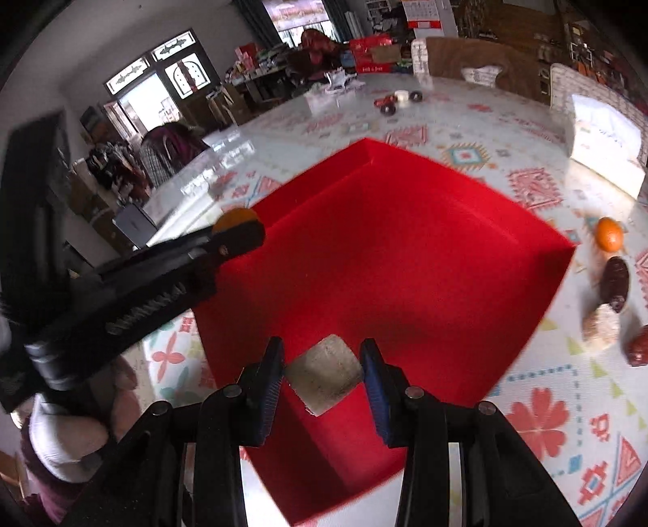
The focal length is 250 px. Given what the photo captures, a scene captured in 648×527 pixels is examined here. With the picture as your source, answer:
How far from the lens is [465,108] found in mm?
296

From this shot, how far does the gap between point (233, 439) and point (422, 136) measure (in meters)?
0.352

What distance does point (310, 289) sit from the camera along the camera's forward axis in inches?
7.15

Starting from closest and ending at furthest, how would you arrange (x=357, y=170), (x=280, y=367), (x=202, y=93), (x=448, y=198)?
(x=280, y=367) < (x=448, y=198) < (x=357, y=170) < (x=202, y=93)

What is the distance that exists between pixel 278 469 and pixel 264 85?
4.336 m

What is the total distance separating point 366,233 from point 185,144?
1117mm

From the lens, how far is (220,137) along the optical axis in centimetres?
319.8

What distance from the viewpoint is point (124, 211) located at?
9.47 inches

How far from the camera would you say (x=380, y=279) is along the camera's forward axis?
16.8 cm

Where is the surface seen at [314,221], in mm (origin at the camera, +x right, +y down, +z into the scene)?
(-5, -53, 223)

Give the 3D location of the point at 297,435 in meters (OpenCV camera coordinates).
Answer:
(-0.013, 0.091, 0.125)

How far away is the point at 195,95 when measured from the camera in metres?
3.198

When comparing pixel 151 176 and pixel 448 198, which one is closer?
pixel 448 198

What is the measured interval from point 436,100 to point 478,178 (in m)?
0.282

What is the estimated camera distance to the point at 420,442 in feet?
0.169

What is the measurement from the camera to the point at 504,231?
150mm

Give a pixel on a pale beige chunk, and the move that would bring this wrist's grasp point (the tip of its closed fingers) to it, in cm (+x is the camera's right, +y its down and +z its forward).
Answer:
[326, 373], offset (0.2, 0.8, -1.6)

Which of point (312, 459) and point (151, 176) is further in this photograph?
point (151, 176)
